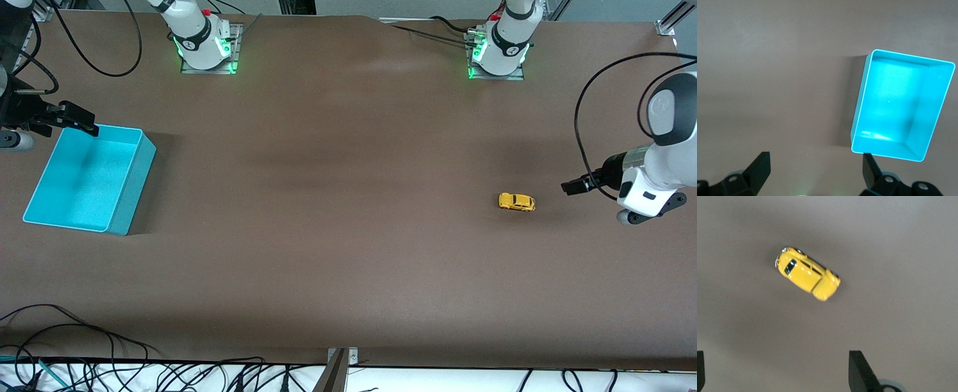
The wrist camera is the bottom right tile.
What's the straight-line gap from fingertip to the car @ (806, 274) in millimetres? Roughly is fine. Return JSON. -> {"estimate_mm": 215}
